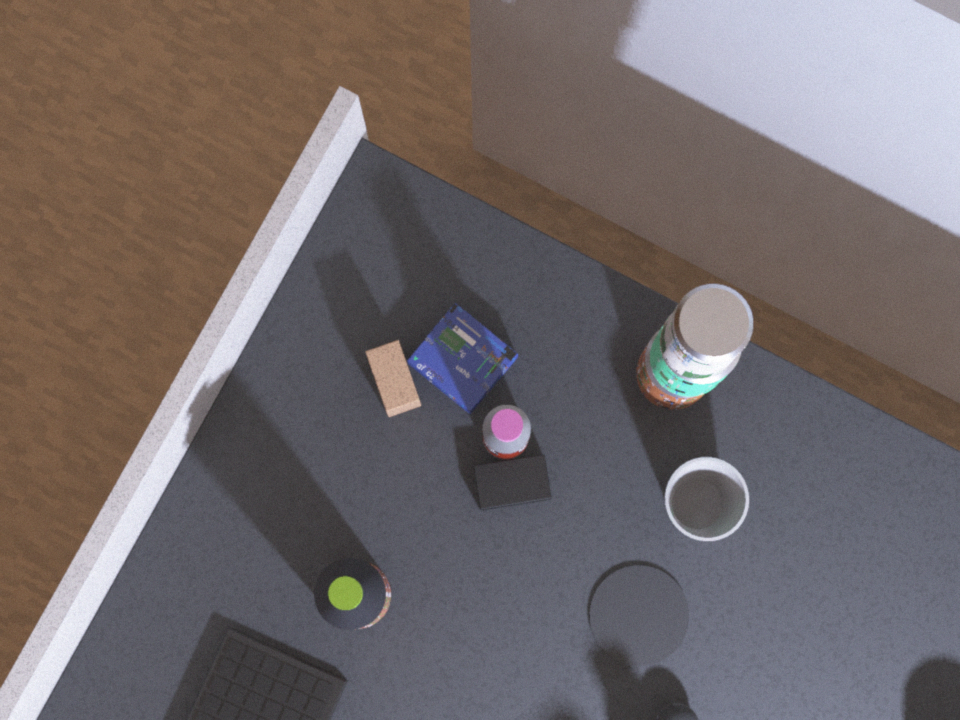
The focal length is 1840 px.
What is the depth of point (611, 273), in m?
1.880
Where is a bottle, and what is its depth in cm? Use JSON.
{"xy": [506, 432], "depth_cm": 173.5}
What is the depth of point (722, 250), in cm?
266.5
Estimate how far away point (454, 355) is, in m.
1.842
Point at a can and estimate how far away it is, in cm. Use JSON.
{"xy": [706, 331], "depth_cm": 152.6}
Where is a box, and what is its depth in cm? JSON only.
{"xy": [512, 482], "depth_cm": 182.6}
